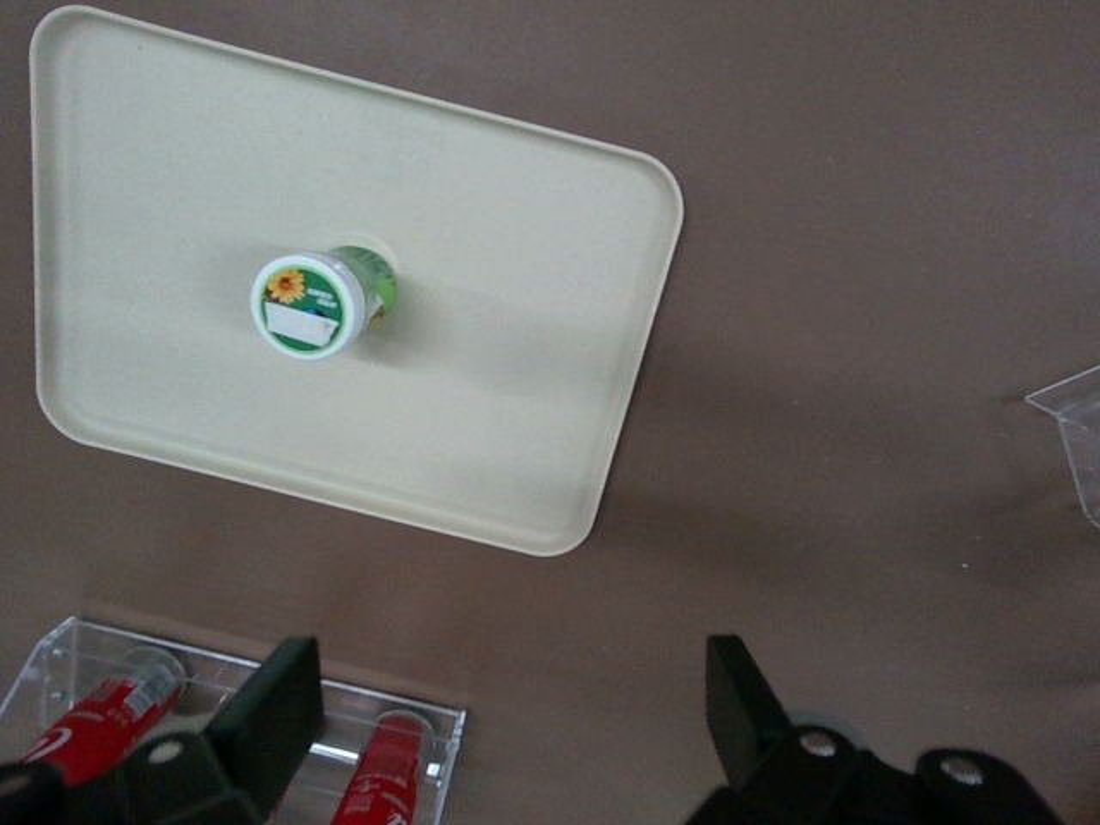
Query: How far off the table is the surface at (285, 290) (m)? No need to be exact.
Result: 0.09
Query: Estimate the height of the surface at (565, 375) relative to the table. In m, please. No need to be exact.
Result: 0.00
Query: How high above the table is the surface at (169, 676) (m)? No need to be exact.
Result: 0.02
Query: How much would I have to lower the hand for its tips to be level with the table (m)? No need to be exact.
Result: 0.28
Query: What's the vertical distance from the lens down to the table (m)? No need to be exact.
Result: 0.41
